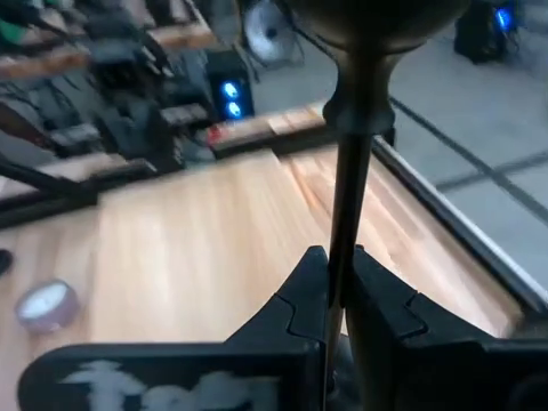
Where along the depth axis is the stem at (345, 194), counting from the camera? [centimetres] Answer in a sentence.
I'd say 8.3 centimeters.
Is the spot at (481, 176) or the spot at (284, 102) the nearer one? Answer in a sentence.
The spot at (481, 176) is closest.
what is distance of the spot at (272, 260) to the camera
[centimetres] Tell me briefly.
Roughly 31.3 centimeters.
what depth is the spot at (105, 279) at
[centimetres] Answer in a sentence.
It's 32.3 centimeters away.
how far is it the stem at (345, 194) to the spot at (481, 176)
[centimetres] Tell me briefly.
Around 216.3 centimeters, point to point.
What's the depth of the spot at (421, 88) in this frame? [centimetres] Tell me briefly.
Estimated at 283.6 centimeters.
